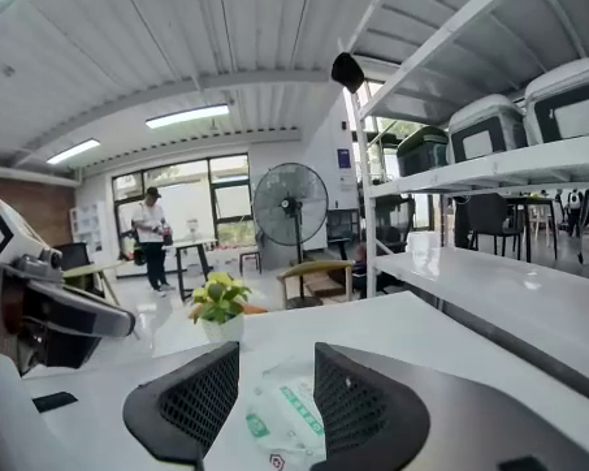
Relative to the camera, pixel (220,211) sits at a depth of 169.9 inches.
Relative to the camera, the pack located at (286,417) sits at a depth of 6.6 inches.
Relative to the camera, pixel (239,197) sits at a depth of 172.4 inches.
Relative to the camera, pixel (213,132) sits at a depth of 145.6 inches.
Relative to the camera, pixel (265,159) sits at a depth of 166.5 inches.
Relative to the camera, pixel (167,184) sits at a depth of 157.9 inches.
